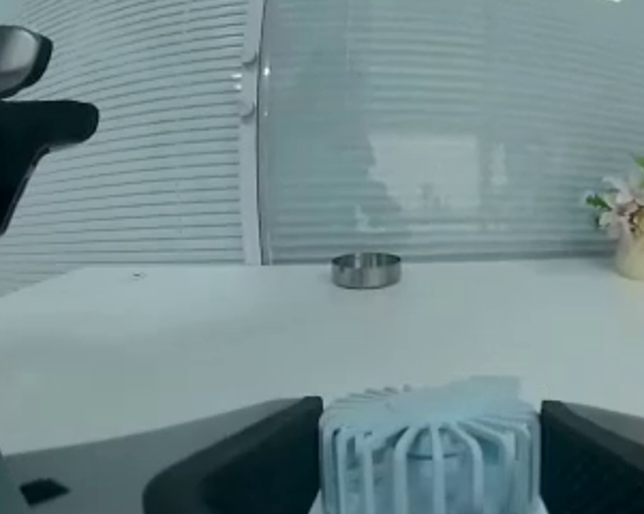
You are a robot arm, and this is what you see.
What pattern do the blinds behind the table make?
They make a pattern of thin, roughly horizontal stripes.
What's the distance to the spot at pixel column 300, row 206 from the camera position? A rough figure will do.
59 cm
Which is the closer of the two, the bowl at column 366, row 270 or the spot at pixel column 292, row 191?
the bowl at column 366, row 270
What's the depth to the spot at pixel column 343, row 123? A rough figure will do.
55 cm
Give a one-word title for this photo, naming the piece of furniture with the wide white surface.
Table
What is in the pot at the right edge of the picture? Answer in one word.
Flowers
